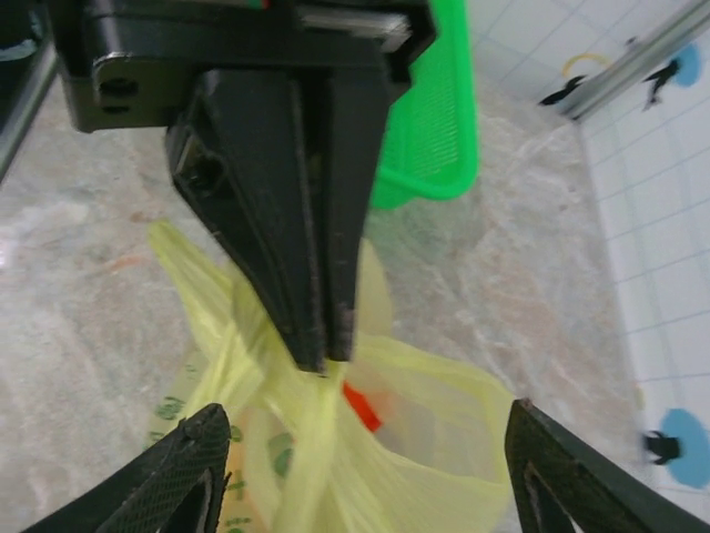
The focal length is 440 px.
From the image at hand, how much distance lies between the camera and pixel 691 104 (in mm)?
618

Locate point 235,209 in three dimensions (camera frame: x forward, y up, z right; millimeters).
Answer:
(138, 18, -39)

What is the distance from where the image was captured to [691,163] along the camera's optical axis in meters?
0.60

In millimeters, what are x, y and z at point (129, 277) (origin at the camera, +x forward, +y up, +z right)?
(347, -8, -185)

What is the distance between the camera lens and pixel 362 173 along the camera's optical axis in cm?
11.8

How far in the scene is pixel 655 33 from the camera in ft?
2.17

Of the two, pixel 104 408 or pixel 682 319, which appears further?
pixel 682 319

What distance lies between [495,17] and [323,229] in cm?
68.9

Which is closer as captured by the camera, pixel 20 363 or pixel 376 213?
pixel 20 363

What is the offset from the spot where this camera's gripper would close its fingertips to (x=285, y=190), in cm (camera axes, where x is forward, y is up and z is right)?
(1.2, 5.4, -2.0)

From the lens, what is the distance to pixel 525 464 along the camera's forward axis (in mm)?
84

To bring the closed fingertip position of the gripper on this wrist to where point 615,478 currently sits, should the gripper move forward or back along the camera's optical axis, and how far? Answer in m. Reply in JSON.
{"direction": "back", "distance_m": 0.034}

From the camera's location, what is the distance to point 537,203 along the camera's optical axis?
62.3 cm

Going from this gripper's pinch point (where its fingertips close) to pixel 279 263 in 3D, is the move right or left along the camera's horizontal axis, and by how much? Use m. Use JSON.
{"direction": "left", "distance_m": 0.022}

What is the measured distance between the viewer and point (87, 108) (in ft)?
0.38

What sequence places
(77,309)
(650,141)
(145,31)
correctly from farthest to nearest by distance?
1. (650,141)
2. (77,309)
3. (145,31)

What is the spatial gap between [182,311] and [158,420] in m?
0.09

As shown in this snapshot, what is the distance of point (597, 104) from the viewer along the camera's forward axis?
761 mm

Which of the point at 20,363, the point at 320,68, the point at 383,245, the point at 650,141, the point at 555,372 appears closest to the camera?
the point at 320,68

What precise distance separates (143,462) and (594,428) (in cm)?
56.4

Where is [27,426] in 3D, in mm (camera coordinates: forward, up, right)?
(285, -106, -221)

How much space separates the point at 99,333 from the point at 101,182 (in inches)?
5.13

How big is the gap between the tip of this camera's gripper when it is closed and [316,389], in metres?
0.04

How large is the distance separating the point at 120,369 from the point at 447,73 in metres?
0.45

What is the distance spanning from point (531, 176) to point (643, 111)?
23.2 centimetres

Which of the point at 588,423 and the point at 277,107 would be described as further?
the point at 588,423

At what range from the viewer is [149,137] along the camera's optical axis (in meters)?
0.40
